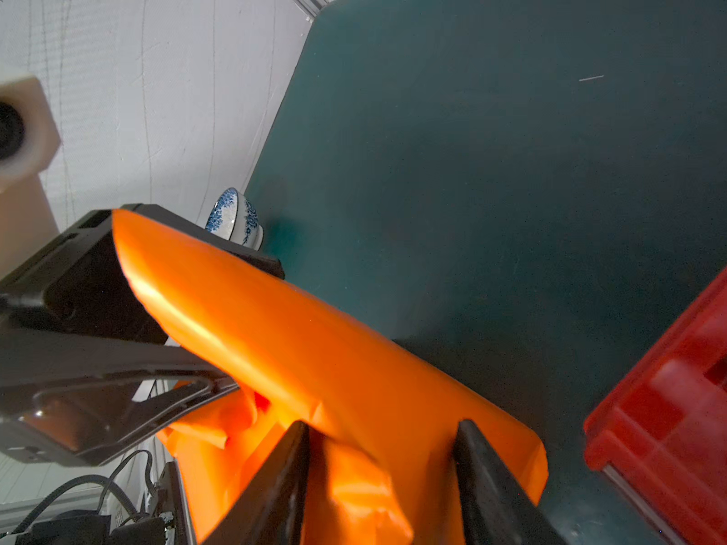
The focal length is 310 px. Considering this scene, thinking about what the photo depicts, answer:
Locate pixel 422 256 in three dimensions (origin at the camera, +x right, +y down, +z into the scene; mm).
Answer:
(50, -12, 249)

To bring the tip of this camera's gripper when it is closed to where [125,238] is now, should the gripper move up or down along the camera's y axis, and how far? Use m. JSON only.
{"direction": "up", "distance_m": 0.058}

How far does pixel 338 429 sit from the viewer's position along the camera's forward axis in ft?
0.259

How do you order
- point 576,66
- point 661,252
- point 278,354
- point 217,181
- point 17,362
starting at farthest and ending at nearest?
point 217,181 > point 576,66 > point 661,252 > point 17,362 > point 278,354

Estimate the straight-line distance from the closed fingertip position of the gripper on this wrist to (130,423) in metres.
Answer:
0.104

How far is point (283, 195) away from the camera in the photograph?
0.463 meters

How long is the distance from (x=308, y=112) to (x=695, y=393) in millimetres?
507

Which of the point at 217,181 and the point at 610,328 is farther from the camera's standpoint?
the point at 217,181

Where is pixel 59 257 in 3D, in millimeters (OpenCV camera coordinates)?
(-125, -6, 134)

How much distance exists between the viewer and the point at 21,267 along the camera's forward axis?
13.2cm

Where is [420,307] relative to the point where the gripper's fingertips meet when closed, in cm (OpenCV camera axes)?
(4.1, -2.2, 14.3)

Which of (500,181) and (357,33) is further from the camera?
(357,33)

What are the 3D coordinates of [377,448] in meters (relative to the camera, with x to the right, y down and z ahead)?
(0.004, 0.041, 0.078)

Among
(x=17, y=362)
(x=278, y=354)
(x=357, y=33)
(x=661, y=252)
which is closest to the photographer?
(x=278, y=354)

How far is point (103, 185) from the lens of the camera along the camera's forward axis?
0.501m

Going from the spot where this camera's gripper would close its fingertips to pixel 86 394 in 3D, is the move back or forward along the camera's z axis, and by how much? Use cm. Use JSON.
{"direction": "forward", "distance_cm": 2.8}

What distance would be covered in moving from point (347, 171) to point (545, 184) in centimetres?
22.4

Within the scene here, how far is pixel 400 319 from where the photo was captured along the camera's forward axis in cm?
25.0

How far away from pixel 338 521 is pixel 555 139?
0.741 ft

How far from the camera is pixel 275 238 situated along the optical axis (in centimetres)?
44.8

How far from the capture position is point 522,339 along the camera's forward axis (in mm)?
180

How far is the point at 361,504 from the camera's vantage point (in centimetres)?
7.7

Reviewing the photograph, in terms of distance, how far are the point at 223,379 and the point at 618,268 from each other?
19.7 cm

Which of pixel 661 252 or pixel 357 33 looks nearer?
pixel 661 252

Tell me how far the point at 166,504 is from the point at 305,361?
520mm

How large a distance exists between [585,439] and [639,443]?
6.8 centimetres

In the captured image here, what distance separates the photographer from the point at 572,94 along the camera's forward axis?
192 mm
